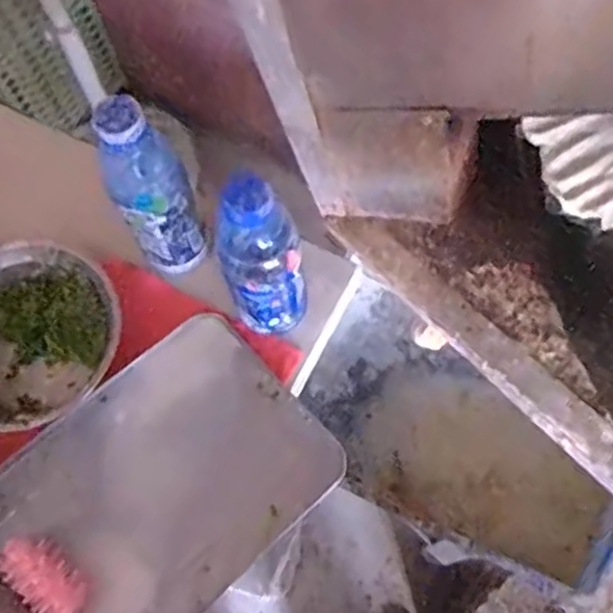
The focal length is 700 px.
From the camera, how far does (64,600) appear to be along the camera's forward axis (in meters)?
0.586

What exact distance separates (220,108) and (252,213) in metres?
1.102

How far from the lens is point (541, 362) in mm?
591

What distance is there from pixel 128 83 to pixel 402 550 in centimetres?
114.0

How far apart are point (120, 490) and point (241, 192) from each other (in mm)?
326

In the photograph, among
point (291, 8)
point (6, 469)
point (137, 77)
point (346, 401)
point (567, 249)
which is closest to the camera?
point (291, 8)

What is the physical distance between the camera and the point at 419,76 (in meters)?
0.449

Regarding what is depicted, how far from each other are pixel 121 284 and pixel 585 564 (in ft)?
2.136

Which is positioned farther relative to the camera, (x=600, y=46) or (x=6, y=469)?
(x=6, y=469)

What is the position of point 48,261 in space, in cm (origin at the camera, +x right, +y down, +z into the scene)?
(-25.5, -4.3, 71.0)

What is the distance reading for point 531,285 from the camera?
607 millimetres

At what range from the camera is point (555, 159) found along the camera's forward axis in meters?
0.559

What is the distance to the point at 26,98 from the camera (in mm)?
1491

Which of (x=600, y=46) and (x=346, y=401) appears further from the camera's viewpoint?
(x=346, y=401)

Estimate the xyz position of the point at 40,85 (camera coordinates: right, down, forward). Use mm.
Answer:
(-536, -440, 1484)

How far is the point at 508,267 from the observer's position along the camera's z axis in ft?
2.014

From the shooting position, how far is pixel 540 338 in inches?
23.39

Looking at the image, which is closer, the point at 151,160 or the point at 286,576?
the point at 151,160

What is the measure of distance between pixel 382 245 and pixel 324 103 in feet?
0.643

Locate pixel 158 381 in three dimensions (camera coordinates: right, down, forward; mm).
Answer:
(-148, 76, 701)

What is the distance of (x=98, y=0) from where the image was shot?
1476mm

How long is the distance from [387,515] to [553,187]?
0.915m

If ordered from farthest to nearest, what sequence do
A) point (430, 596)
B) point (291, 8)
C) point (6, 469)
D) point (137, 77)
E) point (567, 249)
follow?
point (137, 77), point (430, 596), point (6, 469), point (567, 249), point (291, 8)
